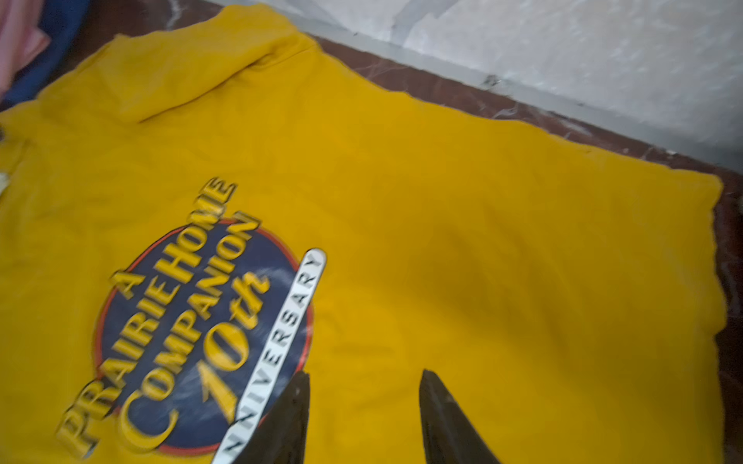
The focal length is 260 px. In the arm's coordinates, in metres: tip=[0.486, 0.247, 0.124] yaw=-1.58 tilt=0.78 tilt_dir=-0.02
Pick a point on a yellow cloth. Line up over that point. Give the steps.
Yellow cloth: at (519, 271)
Where the gripper would land: (359, 352)
Error right in the picture ≈ 0.134 m
Error up in the picture ≈ 0.057 m
Picture right, in the arm's axes = (cos(yaw), sin(yaw)) = (cos(-1.58), sin(-1.58)) = (-0.009, -1.000)
Picture up, in the arm's axes = (-sin(yaw), cos(yaw)) = (1.000, -0.009)
Move = error right × picture right + error up × picture up = 0.134 × (-0.009, -1.000) + 0.057 × (1.000, -0.009) = (0.056, -0.135) m
Goal = tip + move = (0.486, 0.247) + (0.056, -0.135) = (0.542, 0.112) m
Distance to move = √(0.056² + (-0.135)²) = 0.146 m
Lined up to begin with (within 0.02 m)? 0.146 ≥ 0.02, so no
